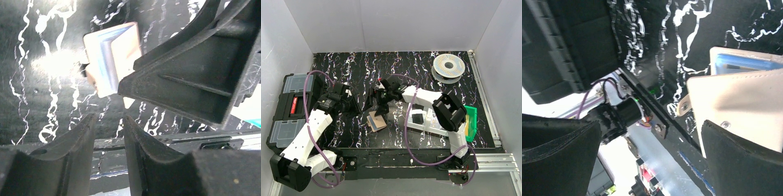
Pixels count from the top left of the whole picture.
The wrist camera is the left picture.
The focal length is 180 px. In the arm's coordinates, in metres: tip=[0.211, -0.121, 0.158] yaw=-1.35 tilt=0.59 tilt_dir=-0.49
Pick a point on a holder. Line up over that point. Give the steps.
Holder: at (128, 44)
Going straight down, the gripper lands at: (70, 69)
Error right in the picture ≈ 0.087 m
Error up in the picture ≈ 0.033 m
Picture right, in the arm's axes = (cos(yaw), sin(yaw)) = (cos(-1.35), sin(-1.35)) = (0.219, -0.976)
Picture up, in the arm's axes = (-sin(yaw), cos(yaw)) = (0.976, 0.219)
Move = error right × picture right + error up × picture up = 0.087 × (0.219, -0.976) + 0.033 × (0.976, 0.219) = (0.051, -0.078) m
New position = tip + move = (0.211, -0.121) + (0.051, -0.078) = (0.262, -0.199) m
Length of the move = √(0.051² + (-0.078)²) = 0.093 m
Lined up before the move (within 0.02 m)? 0.093 ≥ 0.02, so no
